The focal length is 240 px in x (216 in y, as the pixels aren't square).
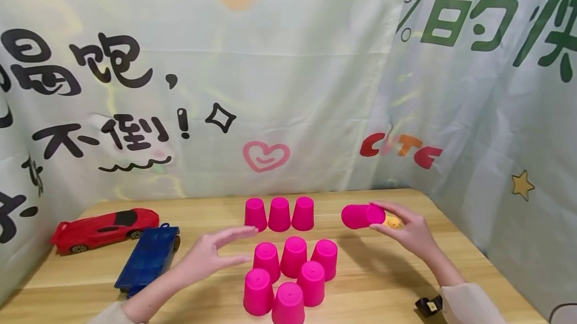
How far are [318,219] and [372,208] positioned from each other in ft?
0.689

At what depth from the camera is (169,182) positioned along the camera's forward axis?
2.182 feet

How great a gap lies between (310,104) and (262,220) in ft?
1.108

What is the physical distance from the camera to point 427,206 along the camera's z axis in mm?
691

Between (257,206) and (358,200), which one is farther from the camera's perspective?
(358,200)

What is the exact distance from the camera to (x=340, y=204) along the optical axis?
69.9cm

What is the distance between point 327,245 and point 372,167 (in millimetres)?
340

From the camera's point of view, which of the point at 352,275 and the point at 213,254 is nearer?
the point at 213,254

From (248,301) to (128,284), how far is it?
0.227 m

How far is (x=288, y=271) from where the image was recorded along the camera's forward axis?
0.487 meters

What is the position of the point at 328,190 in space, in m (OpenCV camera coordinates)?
(0.124, 0.096, 0.745)

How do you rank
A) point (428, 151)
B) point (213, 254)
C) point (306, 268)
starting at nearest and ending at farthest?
1. point (213, 254)
2. point (306, 268)
3. point (428, 151)

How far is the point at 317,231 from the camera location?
0.611 m

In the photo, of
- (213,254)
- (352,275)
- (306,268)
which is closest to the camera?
(213,254)

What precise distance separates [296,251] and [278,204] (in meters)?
0.144

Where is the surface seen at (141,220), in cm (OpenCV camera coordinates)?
(-36.2, 15.9, 58.7)

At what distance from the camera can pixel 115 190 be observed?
0.665m

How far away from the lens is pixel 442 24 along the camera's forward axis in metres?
0.503

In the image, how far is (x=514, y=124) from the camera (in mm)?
469

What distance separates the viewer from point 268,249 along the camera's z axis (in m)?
0.467

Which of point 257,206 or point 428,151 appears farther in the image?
point 428,151

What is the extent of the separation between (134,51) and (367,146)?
0.585 m

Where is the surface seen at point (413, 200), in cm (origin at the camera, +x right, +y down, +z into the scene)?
(36.5, 12.5, 70.8)
